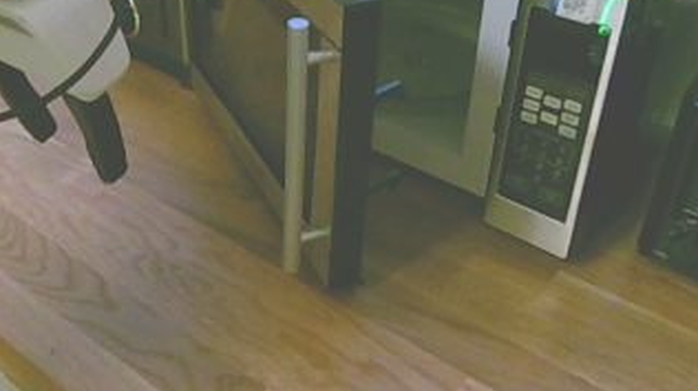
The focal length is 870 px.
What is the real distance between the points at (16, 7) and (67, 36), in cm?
3.1
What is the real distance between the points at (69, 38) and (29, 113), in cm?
17.8
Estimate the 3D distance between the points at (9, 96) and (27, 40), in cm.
12.8
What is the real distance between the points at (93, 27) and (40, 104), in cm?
17.6
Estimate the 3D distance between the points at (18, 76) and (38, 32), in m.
0.162
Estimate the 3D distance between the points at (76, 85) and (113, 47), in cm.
3.0
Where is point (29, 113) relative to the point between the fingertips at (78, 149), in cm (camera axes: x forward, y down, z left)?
0.9, -2.5, 3.7
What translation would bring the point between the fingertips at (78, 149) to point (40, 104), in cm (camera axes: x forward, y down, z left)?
1.4, -3.2, 3.0
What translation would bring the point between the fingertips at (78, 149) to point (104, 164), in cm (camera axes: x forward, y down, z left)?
-4.5, 0.8, -2.6
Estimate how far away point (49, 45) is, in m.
0.471
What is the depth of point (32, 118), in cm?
63.7
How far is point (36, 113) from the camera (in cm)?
63.9
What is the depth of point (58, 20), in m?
0.468
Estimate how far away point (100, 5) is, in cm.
48.3
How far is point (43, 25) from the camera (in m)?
0.463
